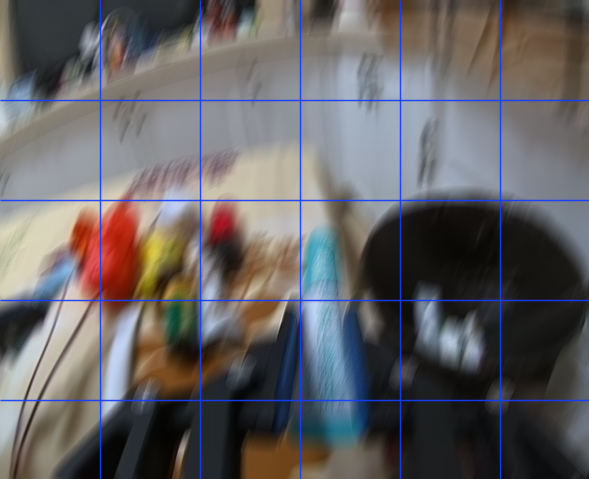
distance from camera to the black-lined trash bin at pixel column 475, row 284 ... 402 millimetres
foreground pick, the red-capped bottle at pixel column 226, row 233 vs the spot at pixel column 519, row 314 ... the red-capped bottle at pixel column 226, row 233
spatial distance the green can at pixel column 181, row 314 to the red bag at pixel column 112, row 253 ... 89 millimetres
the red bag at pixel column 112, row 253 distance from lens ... 216 millimetres
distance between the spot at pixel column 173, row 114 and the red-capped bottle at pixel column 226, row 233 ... 986 millimetres
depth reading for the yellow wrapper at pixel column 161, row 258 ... 230 millimetres
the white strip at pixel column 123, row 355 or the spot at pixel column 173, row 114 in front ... the white strip at pixel column 123, row 355
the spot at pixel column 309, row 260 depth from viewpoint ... 137 millimetres
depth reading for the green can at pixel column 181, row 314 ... 179 millimetres
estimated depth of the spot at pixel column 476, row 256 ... 412 millimetres
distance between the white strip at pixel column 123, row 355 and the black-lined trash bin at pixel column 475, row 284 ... 443 millimetres
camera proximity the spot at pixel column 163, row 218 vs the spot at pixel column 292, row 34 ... the spot at pixel column 163, row 218
